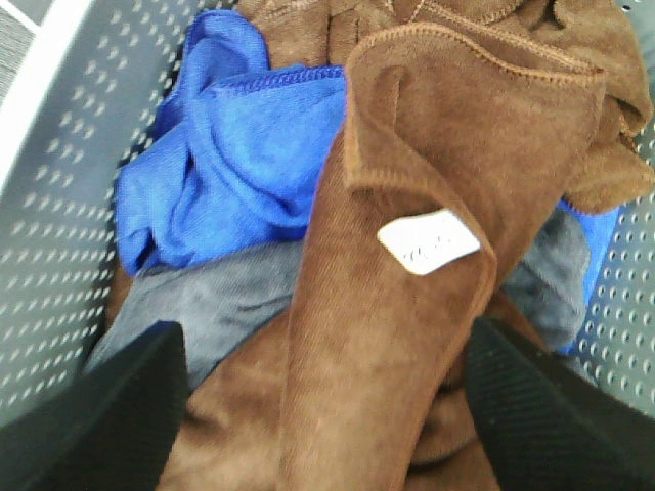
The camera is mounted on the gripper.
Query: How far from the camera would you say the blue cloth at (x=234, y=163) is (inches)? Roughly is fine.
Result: Around 9 in.
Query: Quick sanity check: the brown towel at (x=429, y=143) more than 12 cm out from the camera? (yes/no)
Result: yes
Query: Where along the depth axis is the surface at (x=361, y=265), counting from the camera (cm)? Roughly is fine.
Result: The surface at (x=361, y=265) sits about 21 cm away.
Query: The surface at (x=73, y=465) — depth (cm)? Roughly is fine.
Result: Close to 7 cm.
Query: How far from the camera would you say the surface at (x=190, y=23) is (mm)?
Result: Looks like 246 mm.
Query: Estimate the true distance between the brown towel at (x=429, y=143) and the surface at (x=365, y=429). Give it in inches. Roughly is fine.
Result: 5 in or so.
